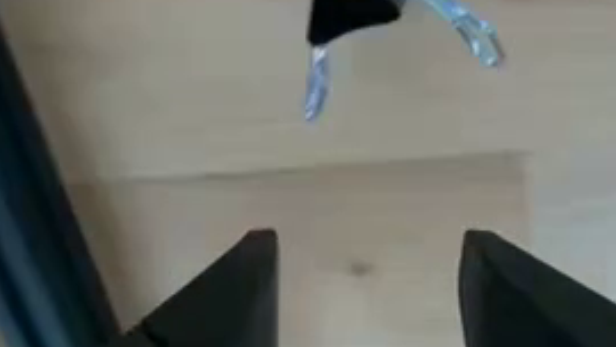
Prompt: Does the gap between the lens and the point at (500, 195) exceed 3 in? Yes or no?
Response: Yes.

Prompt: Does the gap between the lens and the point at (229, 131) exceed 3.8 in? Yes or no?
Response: Yes.

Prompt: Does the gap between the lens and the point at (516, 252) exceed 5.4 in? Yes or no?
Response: No.

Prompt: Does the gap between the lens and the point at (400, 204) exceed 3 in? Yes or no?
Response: Yes.

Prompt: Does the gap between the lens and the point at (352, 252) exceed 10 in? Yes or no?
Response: No.

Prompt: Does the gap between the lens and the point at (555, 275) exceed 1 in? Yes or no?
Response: Yes.

